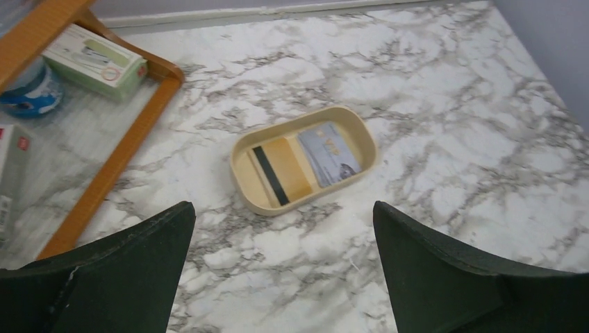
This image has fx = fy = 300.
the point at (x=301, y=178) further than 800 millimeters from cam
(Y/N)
N
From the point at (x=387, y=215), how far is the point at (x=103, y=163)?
346 millimeters
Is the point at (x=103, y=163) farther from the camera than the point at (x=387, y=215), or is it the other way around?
The point at (x=103, y=163)
